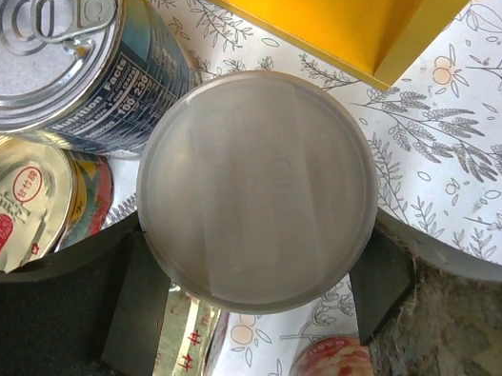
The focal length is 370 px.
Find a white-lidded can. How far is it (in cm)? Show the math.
Pixel: (257, 190)
Opposite edges: (257, 71), (257, 313)
Size in pixels = 313 - 71 = 242 px
Actual size ≈ 6.4 cm
Distance = focal length * actual size / size in pixels = 370 * 6.4 / 242 = 9.8 cm
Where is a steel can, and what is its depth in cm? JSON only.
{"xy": [41, 23], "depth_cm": 13.0}
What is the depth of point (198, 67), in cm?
23.6
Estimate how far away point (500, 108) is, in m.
0.217
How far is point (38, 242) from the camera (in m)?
0.192
